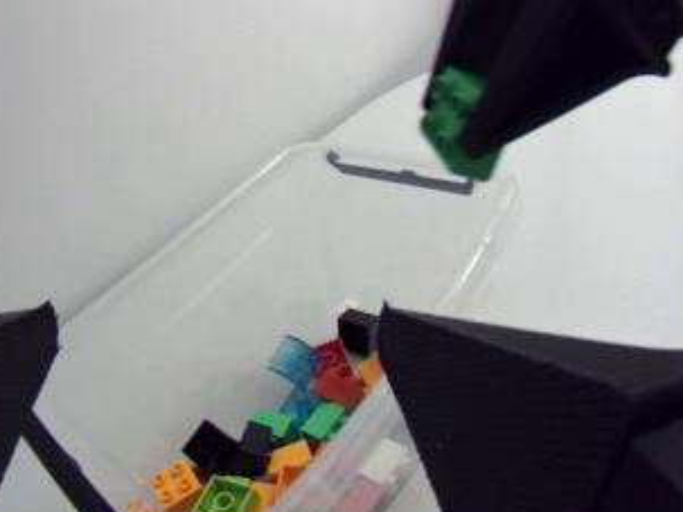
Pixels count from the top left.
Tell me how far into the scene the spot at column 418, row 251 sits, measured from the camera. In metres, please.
That's 0.377 m.
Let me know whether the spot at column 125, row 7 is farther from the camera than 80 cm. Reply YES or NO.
NO
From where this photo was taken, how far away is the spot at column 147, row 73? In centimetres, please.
Somewhere near 54.4 cm.
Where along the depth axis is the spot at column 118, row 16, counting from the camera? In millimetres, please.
The depth is 490 mm.
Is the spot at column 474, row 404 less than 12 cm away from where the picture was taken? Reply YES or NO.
YES
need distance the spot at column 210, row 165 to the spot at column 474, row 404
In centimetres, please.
It's about 62.3 cm.
